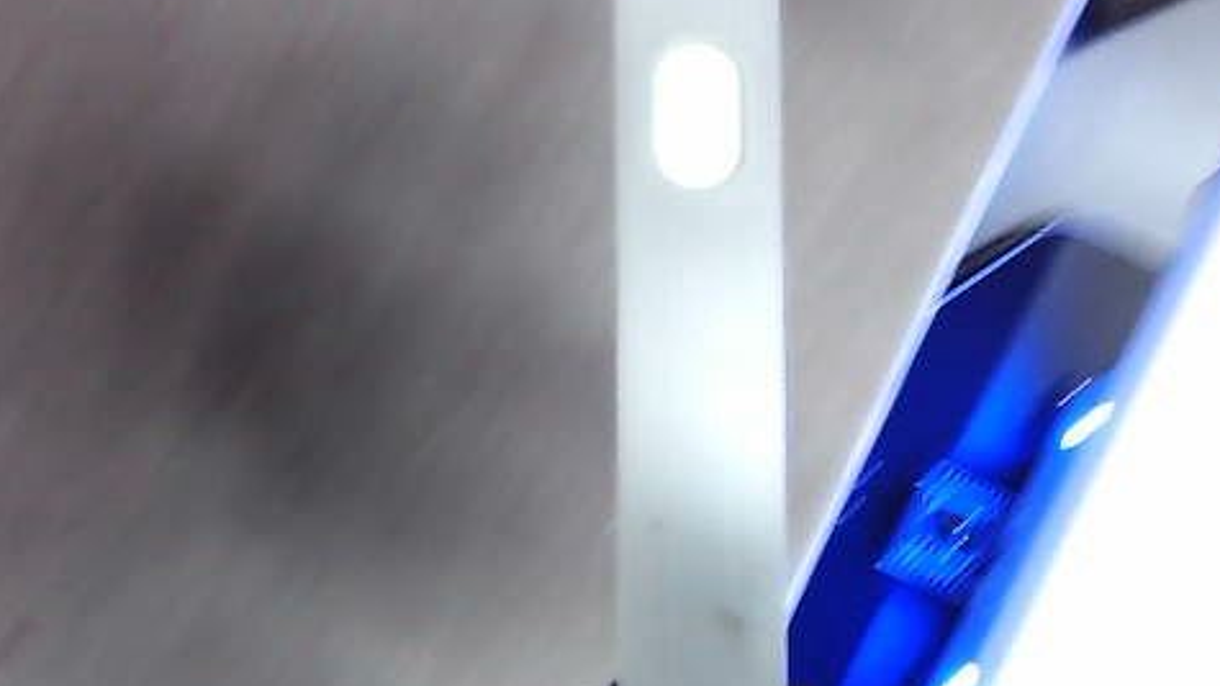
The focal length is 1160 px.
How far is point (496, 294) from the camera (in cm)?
26.4
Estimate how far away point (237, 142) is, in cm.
26.3
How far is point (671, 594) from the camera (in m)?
0.117
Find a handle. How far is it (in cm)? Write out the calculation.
Pixel: (697, 520)
Opposite edges: (618, 493), (785, 493)
Apparent size = 785 - 618 = 167 px
True size ≈ 1.7 cm
Depth = focal length × true size / apparent size = 1160 × 1.7 / 167 = 11.8 cm
